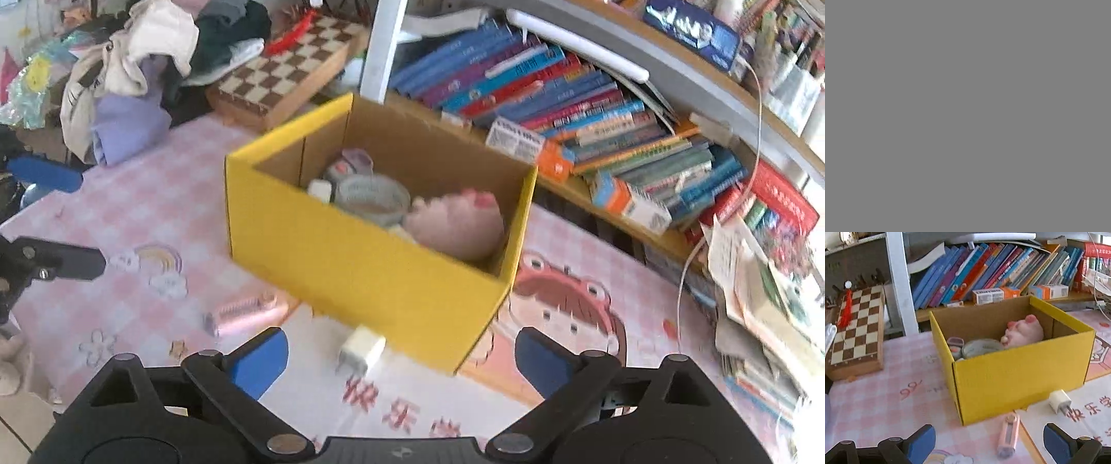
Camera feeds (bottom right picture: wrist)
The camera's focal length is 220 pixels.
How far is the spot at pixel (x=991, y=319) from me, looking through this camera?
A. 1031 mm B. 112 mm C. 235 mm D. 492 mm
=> D
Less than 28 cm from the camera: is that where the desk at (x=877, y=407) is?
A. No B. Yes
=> A
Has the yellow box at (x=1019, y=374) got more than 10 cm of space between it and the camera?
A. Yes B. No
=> A
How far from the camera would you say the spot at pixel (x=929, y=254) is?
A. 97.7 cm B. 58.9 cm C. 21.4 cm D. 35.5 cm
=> B
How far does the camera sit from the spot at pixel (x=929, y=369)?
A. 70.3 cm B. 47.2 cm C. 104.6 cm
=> B
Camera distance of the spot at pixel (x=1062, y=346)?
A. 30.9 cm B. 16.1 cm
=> A
